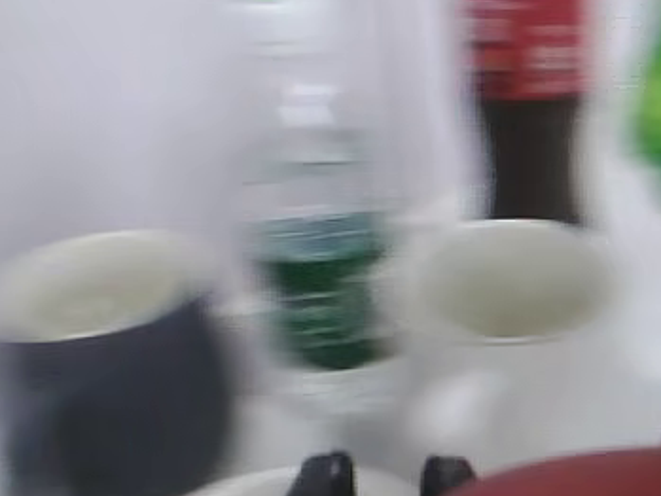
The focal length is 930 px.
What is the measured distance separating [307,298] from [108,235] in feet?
0.32

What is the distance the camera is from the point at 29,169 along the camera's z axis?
1.552ft

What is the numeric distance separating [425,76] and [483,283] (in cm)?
24.0

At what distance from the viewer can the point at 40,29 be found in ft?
1.51

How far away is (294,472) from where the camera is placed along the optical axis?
0.27 meters

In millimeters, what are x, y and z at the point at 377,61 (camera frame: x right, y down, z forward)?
(28, -110, 553)

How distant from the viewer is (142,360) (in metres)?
0.34

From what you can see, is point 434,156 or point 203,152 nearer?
point 203,152

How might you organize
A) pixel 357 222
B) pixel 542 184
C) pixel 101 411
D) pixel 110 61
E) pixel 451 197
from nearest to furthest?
pixel 101 411 < pixel 357 222 < pixel 542 184 < pixel 110 61 < pixel 451 197

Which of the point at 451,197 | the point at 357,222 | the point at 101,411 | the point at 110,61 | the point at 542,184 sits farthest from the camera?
the point at 451,197

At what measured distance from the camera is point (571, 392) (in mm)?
302

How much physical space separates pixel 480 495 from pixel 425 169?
0.52m

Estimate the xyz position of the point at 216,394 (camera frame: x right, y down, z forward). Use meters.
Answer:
(-0.042, 0.055, 0.348)

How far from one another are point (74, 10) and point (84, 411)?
0.22 meters

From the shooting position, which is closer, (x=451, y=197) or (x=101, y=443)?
(x=101, y=443)

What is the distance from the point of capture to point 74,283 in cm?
41.2

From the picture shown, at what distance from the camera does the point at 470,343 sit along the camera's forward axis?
31.5 centimetres

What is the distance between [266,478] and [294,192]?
156mm

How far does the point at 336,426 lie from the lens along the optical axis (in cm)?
39.6

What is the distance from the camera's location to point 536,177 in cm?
42.9

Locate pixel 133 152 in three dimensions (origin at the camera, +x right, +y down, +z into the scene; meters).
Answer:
(-0.103, -0.050, 0.496)

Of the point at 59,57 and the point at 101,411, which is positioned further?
the point at 59,57

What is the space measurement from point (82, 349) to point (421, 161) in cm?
29.6
